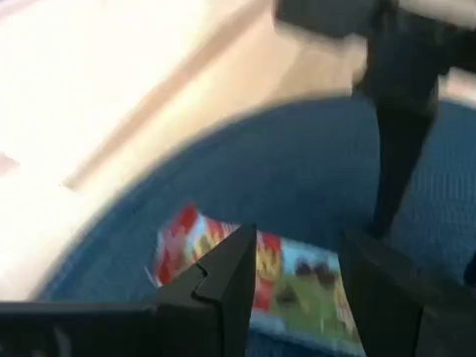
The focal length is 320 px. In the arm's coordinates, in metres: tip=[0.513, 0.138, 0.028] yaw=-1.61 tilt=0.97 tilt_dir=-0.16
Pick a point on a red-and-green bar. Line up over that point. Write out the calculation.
Red-and-green bar: at (277, 278)
Going straight down, the gripper lands at: (280, 265)
Error right in the picture ≈ -0.001 m
Error up in the picture ≈ -0.006 m
Picture right, in the arm's axes = (cos(yaw), sin(yaw)) = (cos(-1.61), sin(-1.61)) = (-0.039, -0.999)
Picture up, in the arm's axes = (-sin(yaw), cos(yaw)) = (0.999, -0.039)
Move = error right × picture right + error up × picture up = -0.001 × (-0.039, -0.999) + (-0.006) × (0.999, -0.039) = (-0.006, 0.001) m
New position = tip + move = (0.513, 0.138) + (-0.006, 0.001) = (0.507, 0.139) m
Length of the move = √((-0.006)² + 0.001²) = 0.006 m
Lined up already (within 0.02 m)? 0.006 < 0.02, so yes
